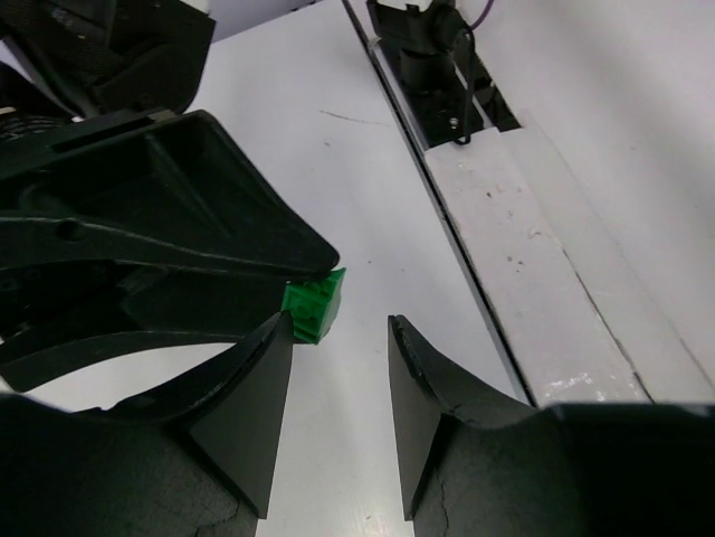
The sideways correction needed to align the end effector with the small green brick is 1.0cm left.
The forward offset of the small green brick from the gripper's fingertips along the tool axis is 0.6cm.
